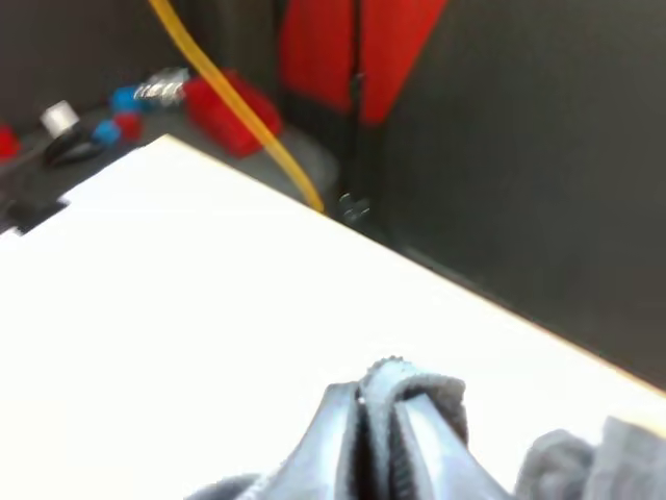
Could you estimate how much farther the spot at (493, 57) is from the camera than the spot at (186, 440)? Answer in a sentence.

My estimate is 500 mm.

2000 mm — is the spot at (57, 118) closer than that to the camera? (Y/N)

Y.

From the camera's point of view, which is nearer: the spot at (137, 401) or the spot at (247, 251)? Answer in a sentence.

It looks like the spot at (137, 401) is nearer.

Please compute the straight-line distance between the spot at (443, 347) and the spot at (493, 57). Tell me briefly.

Just about 614 mm.

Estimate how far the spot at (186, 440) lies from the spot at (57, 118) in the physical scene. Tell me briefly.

Somewhere around 878 mm.

